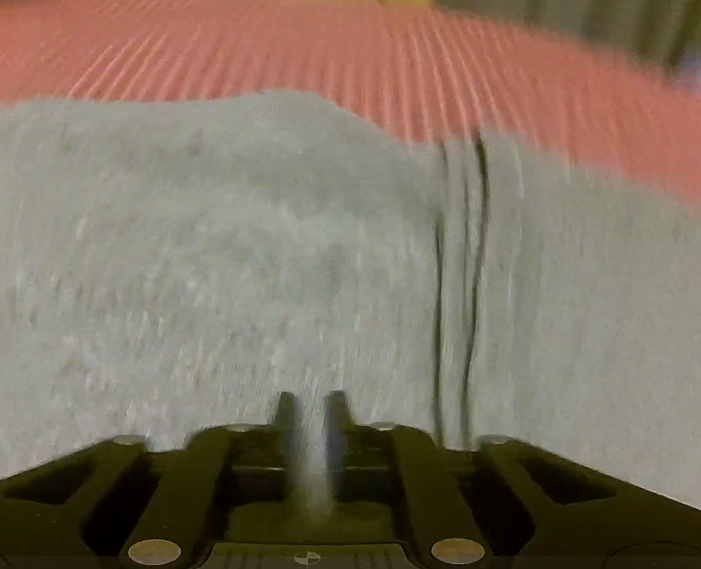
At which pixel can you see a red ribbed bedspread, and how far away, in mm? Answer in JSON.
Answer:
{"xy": [304, 38], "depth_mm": 396}

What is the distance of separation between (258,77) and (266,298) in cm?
22.6

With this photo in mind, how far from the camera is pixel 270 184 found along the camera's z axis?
219 mm

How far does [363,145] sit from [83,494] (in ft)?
0.658

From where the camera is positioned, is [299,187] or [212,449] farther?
[299,187]

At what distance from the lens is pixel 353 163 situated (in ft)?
0.755

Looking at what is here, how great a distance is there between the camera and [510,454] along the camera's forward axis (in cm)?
9.1

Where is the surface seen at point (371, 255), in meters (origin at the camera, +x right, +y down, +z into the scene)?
(0.008, -0.011, 0.204)

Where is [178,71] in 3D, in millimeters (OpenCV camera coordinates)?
(-126, -159, 343)

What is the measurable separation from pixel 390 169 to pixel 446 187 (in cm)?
2.7

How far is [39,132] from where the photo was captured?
0.215m

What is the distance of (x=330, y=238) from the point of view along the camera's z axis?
0.207 metres

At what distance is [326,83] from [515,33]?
25.5 centimetres

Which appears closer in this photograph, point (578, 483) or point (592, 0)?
point (578, 483)

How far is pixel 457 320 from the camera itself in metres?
0.190

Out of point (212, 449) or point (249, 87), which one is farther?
point (249, 87)

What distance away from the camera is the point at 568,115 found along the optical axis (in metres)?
0.372

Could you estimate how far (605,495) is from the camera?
7.5 cm
